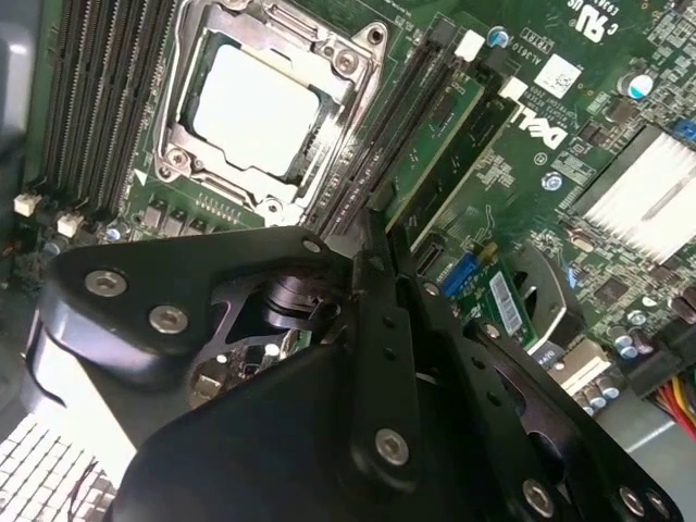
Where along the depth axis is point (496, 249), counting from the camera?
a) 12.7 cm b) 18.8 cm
b

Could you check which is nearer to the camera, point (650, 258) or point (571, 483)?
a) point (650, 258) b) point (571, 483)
b

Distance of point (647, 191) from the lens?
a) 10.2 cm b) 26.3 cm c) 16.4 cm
c

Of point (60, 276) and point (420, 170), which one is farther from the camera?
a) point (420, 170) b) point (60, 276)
a

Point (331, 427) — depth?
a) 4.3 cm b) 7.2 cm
b

